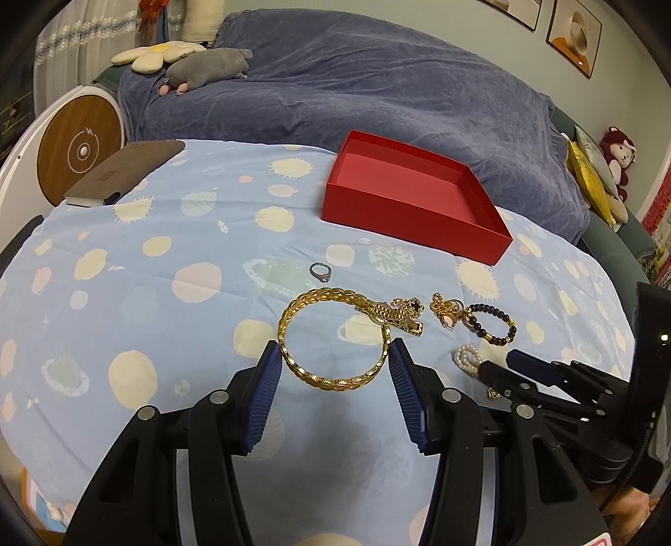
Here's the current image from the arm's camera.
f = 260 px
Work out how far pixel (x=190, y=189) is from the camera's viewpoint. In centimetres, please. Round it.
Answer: 29 centimetres
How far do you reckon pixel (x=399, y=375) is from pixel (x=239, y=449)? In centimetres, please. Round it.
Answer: 7 centimetres
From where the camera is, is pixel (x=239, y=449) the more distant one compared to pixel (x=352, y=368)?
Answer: Nope
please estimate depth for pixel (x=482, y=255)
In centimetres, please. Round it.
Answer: 30 centimetres
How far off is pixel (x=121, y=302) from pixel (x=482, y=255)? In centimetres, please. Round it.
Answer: 41 centimetres
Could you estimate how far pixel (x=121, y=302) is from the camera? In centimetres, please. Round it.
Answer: 18 centimetres
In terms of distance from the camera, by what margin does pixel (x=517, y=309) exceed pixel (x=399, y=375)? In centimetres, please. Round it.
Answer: 17 centimetres
